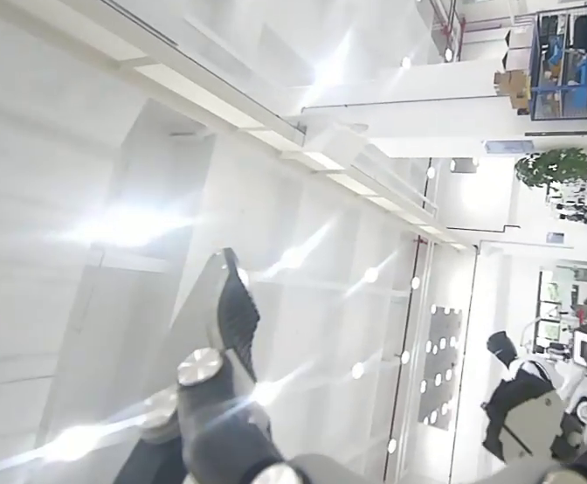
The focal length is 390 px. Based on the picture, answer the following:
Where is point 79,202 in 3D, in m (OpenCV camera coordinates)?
(-1.807, -0.384, 4.404)

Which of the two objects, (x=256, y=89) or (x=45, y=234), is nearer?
(x=45, y=234)

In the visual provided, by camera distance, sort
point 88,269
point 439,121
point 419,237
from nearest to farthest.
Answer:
point 88,269, point 439,121, point 419,237

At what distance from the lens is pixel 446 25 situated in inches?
253.49

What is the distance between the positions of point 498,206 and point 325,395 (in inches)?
179.96

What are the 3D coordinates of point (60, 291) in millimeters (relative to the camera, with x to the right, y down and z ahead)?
(-1908, 418, 4385)

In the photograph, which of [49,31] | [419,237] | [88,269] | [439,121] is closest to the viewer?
[49,31]

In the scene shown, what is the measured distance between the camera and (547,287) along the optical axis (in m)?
6.025

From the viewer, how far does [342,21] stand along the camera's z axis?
5.445 m

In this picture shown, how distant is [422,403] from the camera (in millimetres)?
7165

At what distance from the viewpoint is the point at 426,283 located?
763.5 centimetres

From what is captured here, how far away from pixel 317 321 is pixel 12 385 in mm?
3173

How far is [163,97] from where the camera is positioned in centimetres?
465.2

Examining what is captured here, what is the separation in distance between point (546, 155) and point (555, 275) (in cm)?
237.3

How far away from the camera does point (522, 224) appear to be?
645.3cm

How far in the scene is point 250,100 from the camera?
4.735 meters

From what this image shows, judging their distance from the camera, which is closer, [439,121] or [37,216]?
[37,216]

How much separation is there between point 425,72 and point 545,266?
407.3 centimetres

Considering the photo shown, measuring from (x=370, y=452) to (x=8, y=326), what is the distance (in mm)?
5455

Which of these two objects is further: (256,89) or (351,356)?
(351,356)

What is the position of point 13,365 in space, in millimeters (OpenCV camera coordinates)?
(-2142, 1003, 4243)

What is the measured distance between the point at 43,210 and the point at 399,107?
4.355 m

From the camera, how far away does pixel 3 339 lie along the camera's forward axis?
417.6 cm
